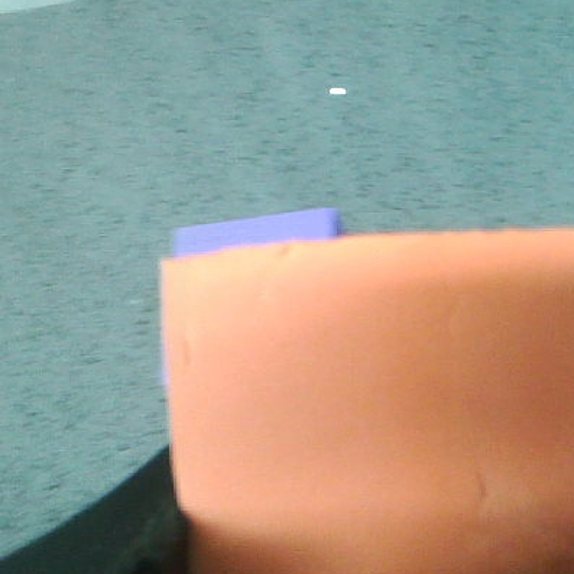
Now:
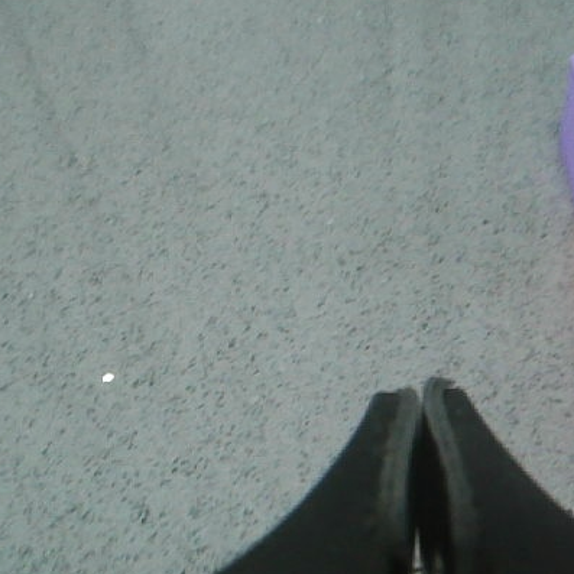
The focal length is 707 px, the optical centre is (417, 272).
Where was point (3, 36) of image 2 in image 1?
out of view
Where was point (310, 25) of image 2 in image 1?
[1, 91]
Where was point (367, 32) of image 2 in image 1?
[65, 97]
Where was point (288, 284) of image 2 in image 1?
out of view
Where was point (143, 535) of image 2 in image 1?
out of view
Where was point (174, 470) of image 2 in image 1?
out of view
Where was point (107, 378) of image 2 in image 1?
out of view
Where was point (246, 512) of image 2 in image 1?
out of view
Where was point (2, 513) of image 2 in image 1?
out of view
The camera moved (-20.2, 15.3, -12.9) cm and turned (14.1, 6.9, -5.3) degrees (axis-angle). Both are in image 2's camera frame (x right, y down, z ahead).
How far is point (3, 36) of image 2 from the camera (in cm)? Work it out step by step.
Match in image 1: out of view, so can't triangulate
Depth by eye ≈ 52.6 cm
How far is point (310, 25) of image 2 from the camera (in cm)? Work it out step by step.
Match in image 1: (1, 91)
Lens distortion: small
Without the rotation = (1, 91) rotated by (-14.1, -6.9, 5.3) degrees = (-91, 219)
Disparity in x = -91 − 310 = -401 px
Pixels from centre = -91 − 417 = -508 px
Depth = (focal length × move right − pixels from centre × move ahead) / disparity = (707 × (-20.2) − (-508) × (-12.9)) / (-401) = (-14281.4 − 6553.2) / (-401) = -20834.6 / (-401) = 52.0 cm
